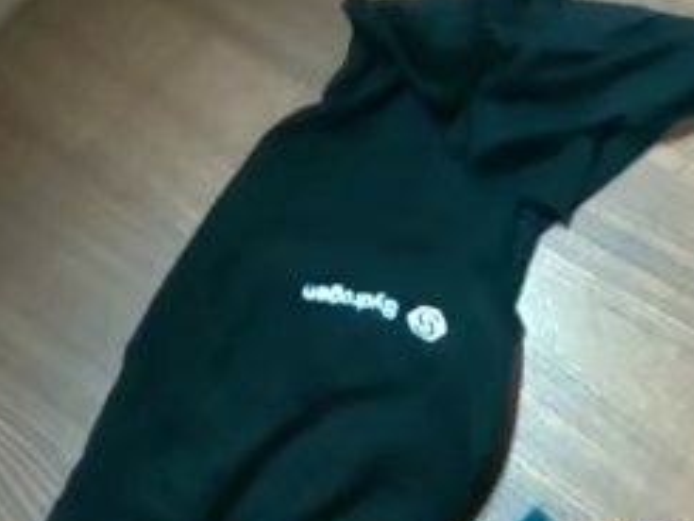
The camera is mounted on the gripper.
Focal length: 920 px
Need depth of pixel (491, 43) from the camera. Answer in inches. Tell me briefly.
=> Estimated at 18.6 inches.
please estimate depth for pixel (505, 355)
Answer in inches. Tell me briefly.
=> About 17.4 inches.
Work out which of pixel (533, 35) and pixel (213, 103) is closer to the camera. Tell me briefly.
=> Pixel (533, 35) is closest.
